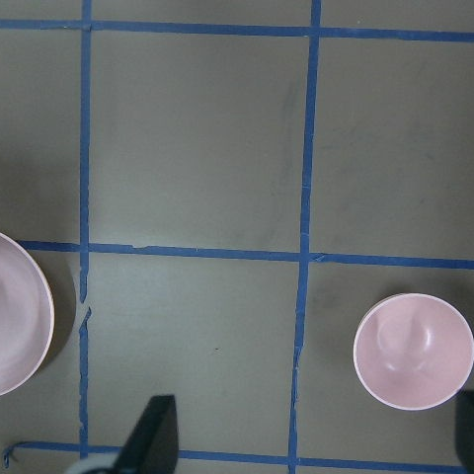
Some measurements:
Do you need to move left to be aligned with the small pink bowl @ [414, 346]? (yes/no)
No.

Going 220 mm along the direction the fingers point: short of the small pink bowl @ [414, 346] still? (yes/no)
Yes.

